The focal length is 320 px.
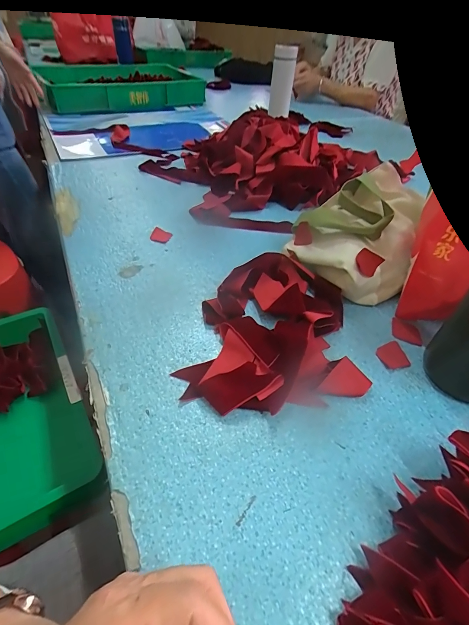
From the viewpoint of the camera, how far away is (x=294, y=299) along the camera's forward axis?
16.10 inches

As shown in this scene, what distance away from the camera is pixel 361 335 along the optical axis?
40.9 cm

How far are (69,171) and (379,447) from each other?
796mm

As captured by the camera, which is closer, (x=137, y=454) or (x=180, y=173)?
(x=137, y=454)

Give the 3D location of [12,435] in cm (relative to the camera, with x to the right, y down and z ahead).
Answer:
(-36.6, 20.2, 53.5)

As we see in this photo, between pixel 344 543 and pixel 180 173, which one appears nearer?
pixel 344 543

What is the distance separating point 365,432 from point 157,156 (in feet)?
2.59

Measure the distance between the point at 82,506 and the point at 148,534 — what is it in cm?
28.5

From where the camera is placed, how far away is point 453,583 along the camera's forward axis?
0.624ft

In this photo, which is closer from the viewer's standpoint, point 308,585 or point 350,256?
point 308,585

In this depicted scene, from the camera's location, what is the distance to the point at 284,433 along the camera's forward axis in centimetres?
30.7

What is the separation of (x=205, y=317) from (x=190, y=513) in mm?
218

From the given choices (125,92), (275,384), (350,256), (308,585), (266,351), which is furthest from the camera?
(125,92)

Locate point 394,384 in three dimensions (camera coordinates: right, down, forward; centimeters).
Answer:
(17.5, 7.9, 35.5)

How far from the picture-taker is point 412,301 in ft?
1.33

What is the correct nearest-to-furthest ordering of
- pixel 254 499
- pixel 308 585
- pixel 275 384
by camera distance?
pixel 308 585, pixel 254 499, pixel 275 384

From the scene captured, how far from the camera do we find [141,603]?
15.0 centimetres

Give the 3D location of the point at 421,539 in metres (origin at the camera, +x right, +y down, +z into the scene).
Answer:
(0.136, 0.165, 0.235)

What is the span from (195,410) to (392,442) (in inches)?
7.49

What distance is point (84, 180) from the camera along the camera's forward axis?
697mm

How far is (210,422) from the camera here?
0.31 meters

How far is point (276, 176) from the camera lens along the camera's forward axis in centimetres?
63.6

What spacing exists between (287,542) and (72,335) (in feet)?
3.27
